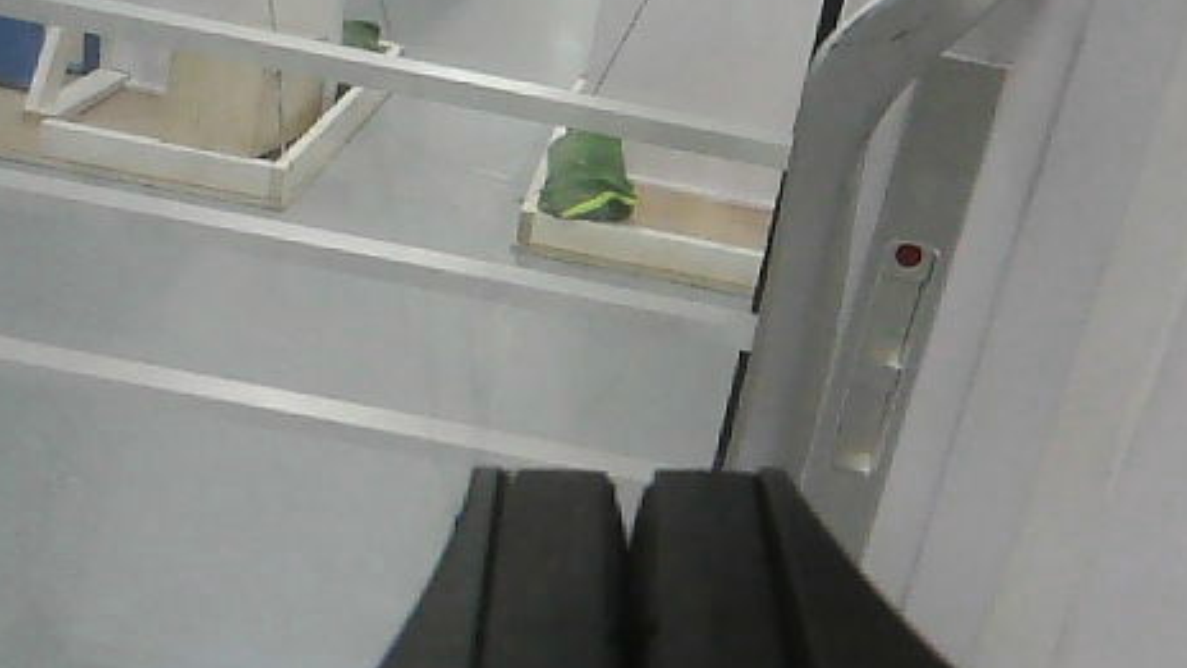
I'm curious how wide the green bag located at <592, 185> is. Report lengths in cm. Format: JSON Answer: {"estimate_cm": 3}
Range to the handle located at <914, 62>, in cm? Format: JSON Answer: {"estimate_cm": 35}
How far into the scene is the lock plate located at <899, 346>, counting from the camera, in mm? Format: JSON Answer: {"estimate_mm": 426}
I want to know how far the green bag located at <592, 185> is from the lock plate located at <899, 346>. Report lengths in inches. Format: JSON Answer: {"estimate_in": 5}
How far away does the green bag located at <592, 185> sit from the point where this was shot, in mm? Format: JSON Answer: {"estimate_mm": 431}
